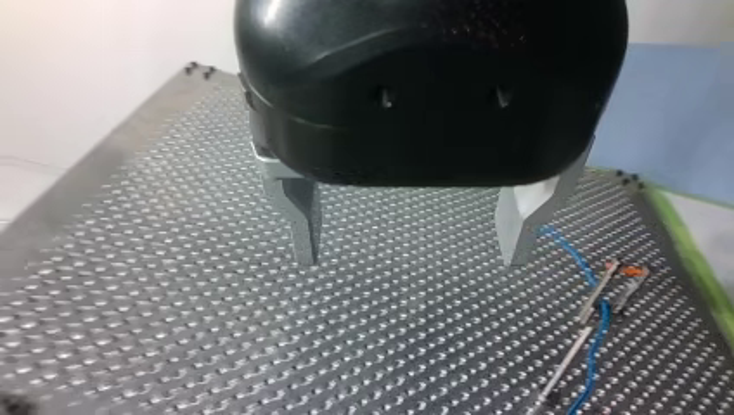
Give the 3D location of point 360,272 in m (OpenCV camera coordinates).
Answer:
(-0.013, 0.053, 0.574)

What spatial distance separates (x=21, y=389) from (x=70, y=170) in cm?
29.6

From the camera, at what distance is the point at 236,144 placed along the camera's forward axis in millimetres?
729

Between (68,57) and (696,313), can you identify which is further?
(68,57)

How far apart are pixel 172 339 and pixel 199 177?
257 millimetres

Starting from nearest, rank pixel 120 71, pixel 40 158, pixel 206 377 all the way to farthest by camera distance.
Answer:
pixel 206 377
pixel 120 71
pixel 40 158

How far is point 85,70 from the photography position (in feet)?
4.662

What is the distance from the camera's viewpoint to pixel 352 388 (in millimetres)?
453

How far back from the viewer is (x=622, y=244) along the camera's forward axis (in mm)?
752

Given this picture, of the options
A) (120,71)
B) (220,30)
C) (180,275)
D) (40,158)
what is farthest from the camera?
(40,158)

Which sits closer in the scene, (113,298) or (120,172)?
(113,298)

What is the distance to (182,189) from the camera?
619 mm

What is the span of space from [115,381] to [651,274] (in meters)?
0.648

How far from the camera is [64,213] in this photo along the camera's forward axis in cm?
54.2

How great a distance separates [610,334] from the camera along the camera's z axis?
23.03 inches

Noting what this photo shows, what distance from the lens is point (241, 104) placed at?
2.720 feet

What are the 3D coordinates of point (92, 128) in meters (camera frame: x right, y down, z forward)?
(-0.811, -0.275, 1.529)

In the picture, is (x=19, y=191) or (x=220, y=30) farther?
(x=19, y=191)

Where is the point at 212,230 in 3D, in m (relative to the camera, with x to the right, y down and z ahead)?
(-0.175, 0.008, 0.572)

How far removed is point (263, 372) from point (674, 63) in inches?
35.18

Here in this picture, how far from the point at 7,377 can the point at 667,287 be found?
718mm

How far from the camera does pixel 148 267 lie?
511 mm

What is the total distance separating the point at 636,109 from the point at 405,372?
733mm
